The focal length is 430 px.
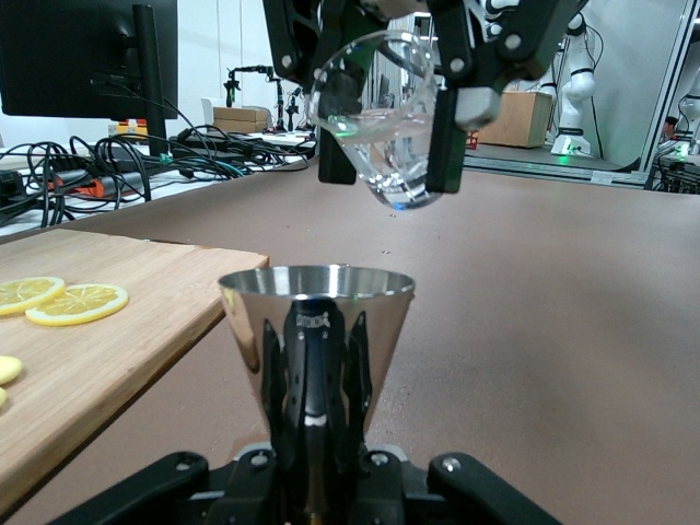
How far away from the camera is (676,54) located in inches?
64.24

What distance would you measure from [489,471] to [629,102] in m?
2.465

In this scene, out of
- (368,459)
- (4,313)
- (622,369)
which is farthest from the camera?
(622,369)

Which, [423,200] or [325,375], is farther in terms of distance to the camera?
[423,200]

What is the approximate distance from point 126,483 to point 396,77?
18.0 centimetres

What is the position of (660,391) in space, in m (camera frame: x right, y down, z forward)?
(0.196, 0.079, 0.269)

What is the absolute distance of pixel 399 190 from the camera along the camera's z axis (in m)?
0.212

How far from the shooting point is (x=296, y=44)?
215mm

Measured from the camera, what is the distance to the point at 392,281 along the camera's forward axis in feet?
0.337

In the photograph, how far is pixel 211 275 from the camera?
0.353 m

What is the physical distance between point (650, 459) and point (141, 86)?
1134 millimetres

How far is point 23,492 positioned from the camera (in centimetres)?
16.6

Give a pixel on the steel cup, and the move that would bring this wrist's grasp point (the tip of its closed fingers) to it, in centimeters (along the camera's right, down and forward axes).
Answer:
(317, 328), offset (0.3, -5.0, -8.2)

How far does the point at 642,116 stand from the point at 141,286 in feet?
7.209

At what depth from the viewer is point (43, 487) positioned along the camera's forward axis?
17.3 cm

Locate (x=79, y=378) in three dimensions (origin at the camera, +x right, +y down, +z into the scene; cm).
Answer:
(-14.0, 5.7, 21.4)

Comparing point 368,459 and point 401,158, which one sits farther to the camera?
point 401,158

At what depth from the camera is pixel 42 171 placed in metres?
0.641
